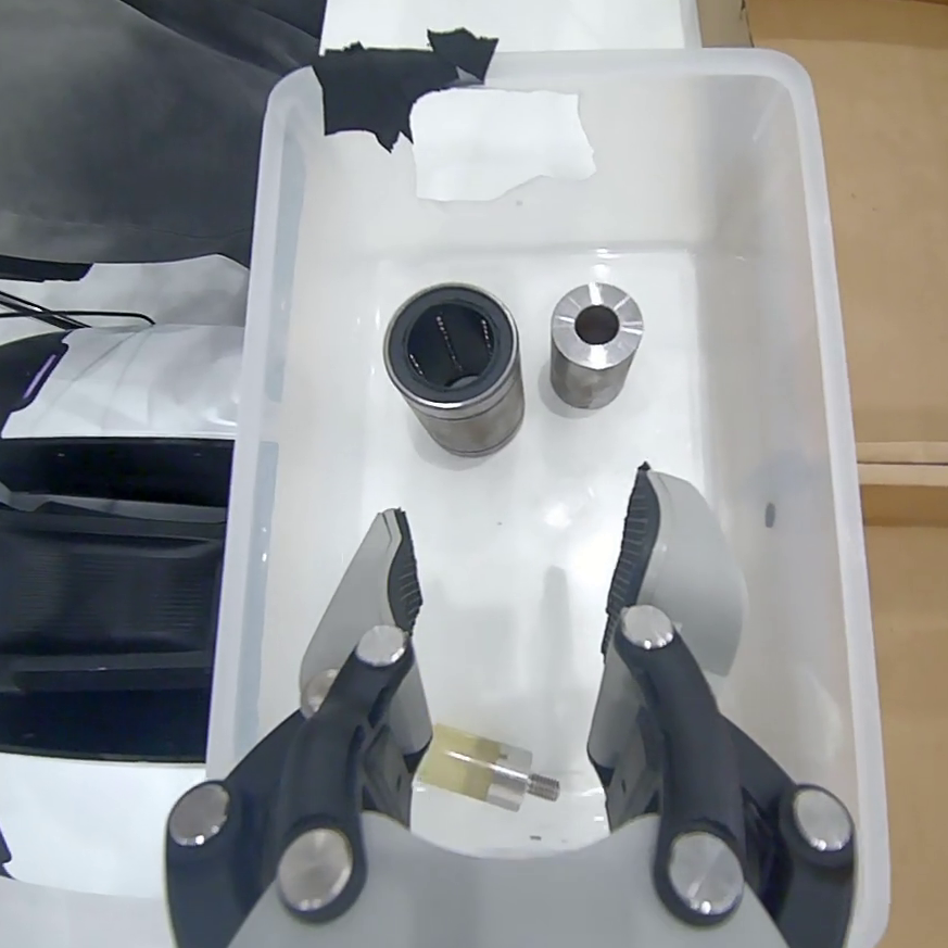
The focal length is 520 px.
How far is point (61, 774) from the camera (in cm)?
46.1
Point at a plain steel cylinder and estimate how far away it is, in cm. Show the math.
Location: (597, 325)
Edge pixels: (551, 344), (637, 346)
Span in pixels = √((637 - 551)² + (346 - 344)²) = 86 px
True span ≈ 3.5 cm
Distance from the camera = focal length · true span / span in pixels = 520 · 3.5 / 86 = 21.2 cm
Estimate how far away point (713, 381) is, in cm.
25.4
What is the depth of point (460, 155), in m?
0.215
